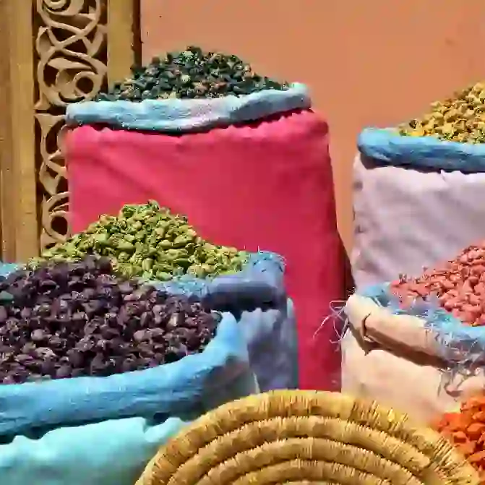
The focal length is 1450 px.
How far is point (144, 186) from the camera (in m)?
2.646
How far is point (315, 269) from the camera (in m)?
2.801
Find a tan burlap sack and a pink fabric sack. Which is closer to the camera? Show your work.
Tan burlap sack: at (437, 389), depth ~ 211.9 cm
Pink fabric sack: at (230, 200), depth ~ 265.5 cm
Compare the depths: 211.9 < 265.5
Closer to the camera: tan burlap sack
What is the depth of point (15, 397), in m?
1.860
